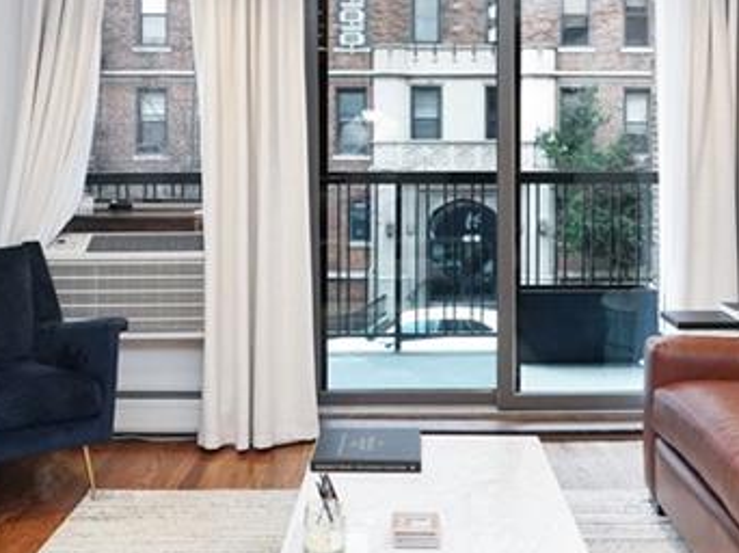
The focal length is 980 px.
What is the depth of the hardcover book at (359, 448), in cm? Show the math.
Edge pixels: (314, 448), (423, 448)
Real size: about 29.6 cm
Size in pixels = 423 - 314 = 109 px
Depth = focal length * real size / size in pixels = 980 * 29.6 / 109 = 266.1 cm
